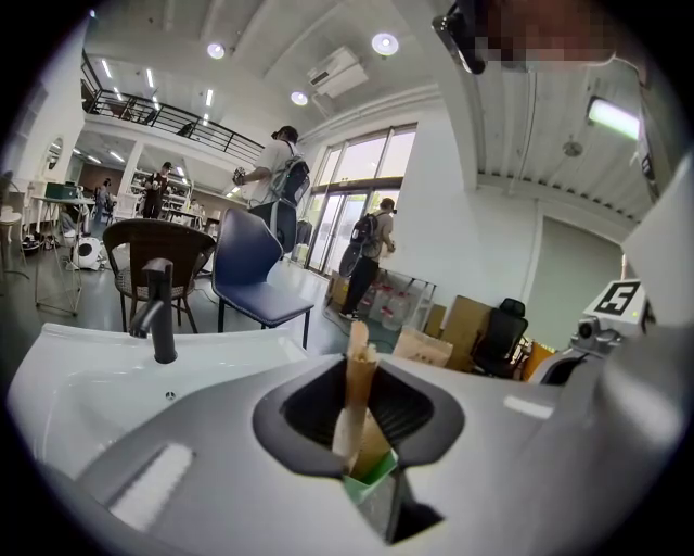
Any idea how far the blue chair seen at (256, 270) is from the held toothbrush seen at (356, 396), in mm?
=> 960 mm
I need the actual distance from pixel (447, 188) to pixel (412, 311), not the on-screen one. I need it in mm.
=> 2033 mm
please estimate depth for the held toothbrush seen at (356, 396)
I need it in mm.
=> 87 mm
